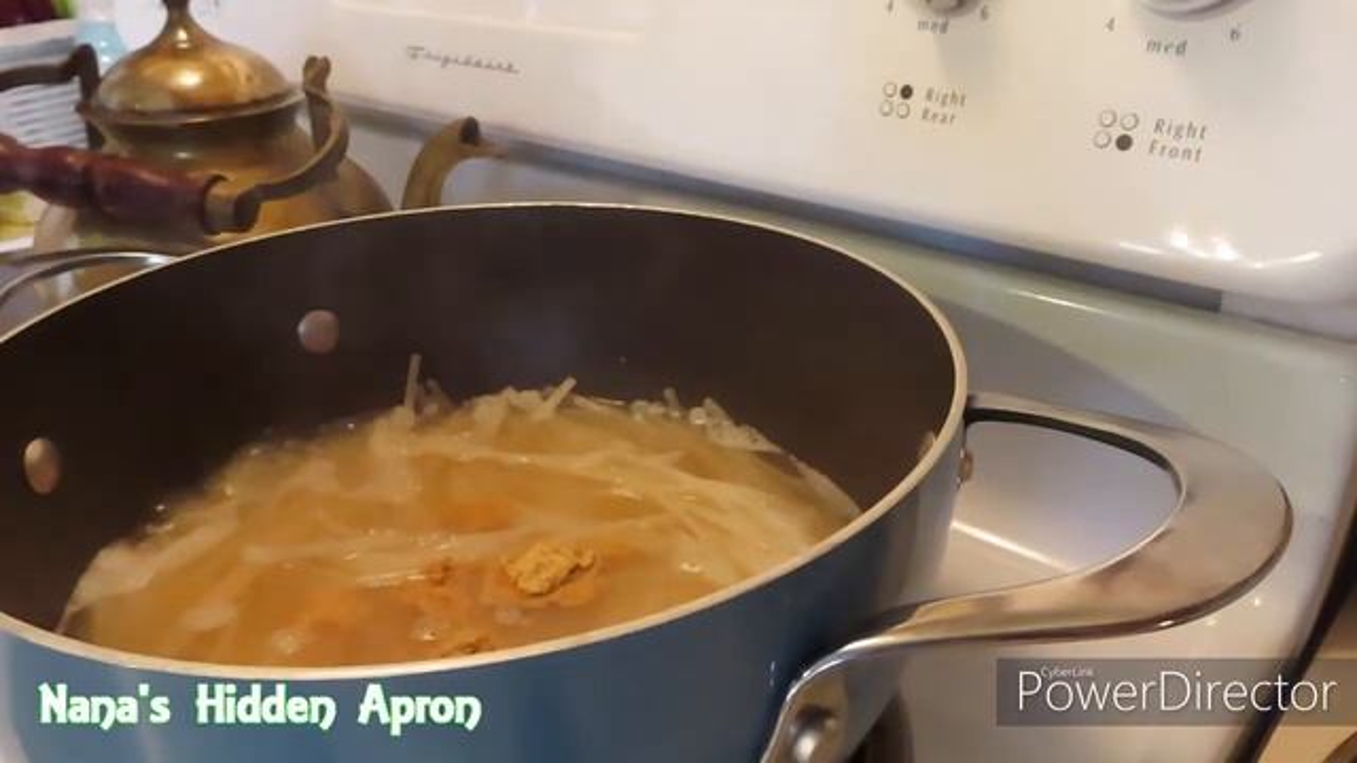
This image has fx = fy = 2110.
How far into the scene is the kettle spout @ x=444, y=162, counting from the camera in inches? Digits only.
36
